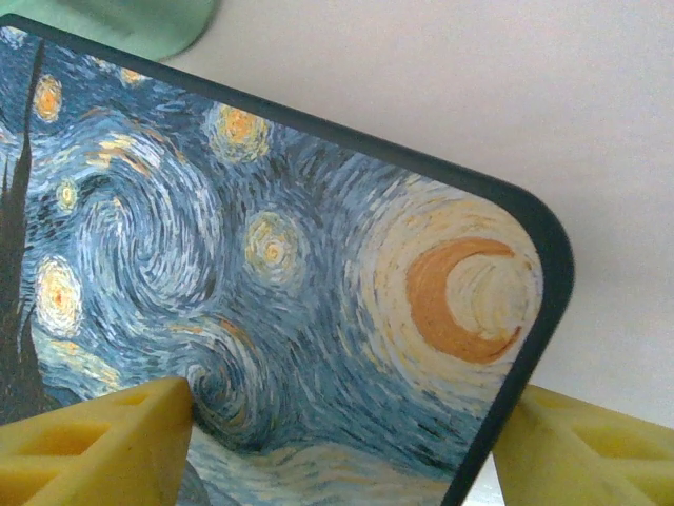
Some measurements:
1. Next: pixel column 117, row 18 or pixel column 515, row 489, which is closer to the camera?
pixel column 515, row 489
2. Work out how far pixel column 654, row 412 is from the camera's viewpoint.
11.5 centimetres
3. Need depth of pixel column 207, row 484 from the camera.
9.4 centimetres
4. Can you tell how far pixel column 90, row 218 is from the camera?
10.7 centimetres
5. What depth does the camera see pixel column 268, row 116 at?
8.1 centimetres
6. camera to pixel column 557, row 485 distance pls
6.6 centimetres
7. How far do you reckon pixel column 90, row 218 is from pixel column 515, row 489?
11.7 centimetres
